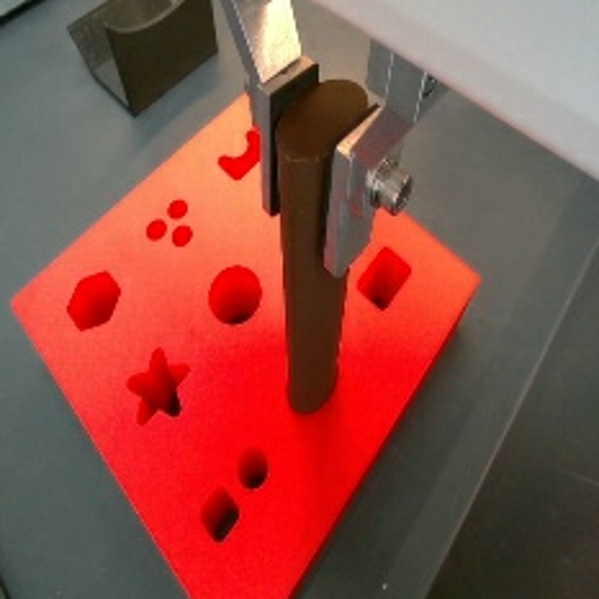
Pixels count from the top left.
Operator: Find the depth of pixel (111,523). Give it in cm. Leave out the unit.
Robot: 25.8
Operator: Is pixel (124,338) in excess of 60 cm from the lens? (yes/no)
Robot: No.
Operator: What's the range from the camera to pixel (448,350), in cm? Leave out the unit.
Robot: 31.0
